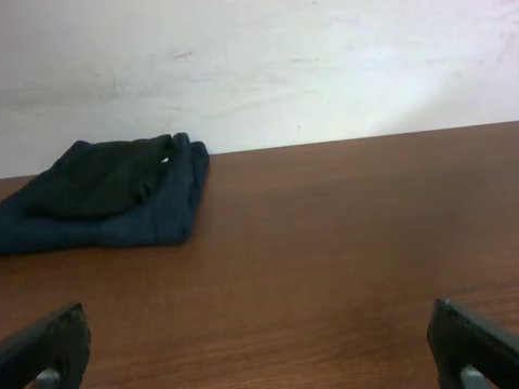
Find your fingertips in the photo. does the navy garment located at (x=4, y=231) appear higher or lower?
Higher.
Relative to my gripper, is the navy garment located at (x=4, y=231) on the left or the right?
Left.
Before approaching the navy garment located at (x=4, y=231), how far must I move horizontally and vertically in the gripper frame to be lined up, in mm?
292mm left / 139mm down.
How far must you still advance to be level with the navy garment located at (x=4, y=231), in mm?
264mm.
